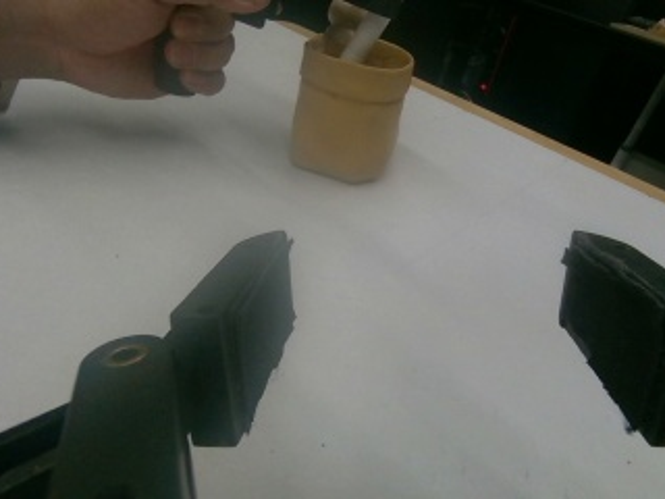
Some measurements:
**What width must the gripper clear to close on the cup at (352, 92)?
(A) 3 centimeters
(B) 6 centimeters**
B

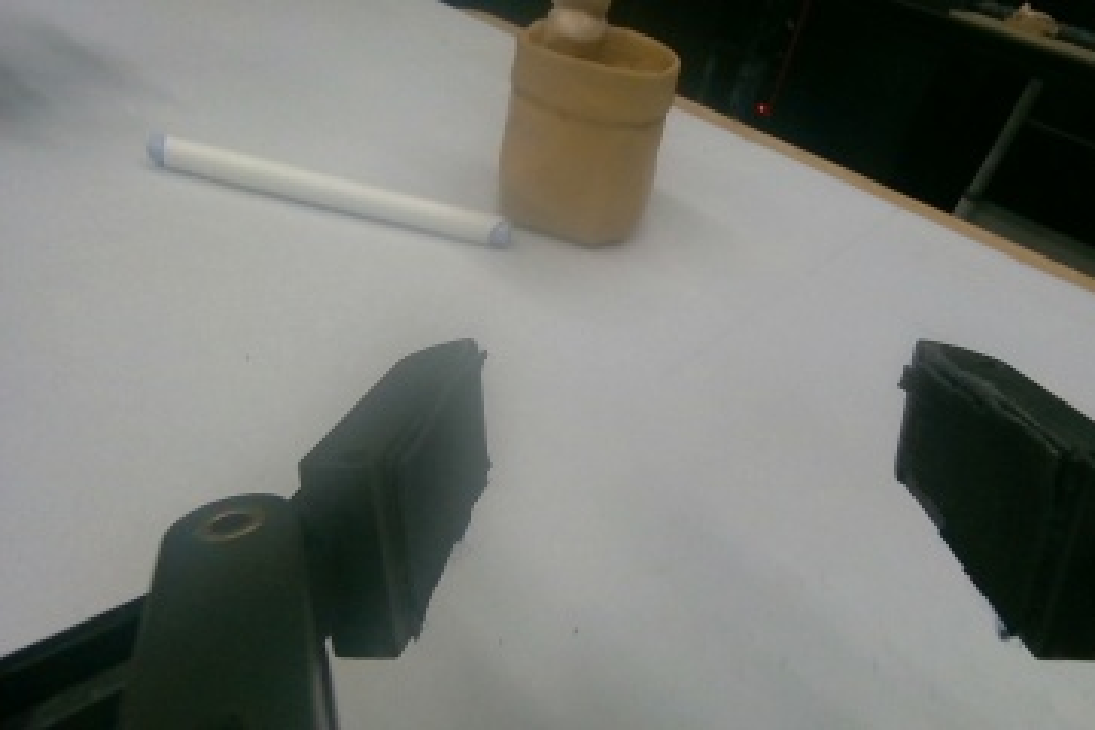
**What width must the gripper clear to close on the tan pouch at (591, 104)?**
6 centimeters

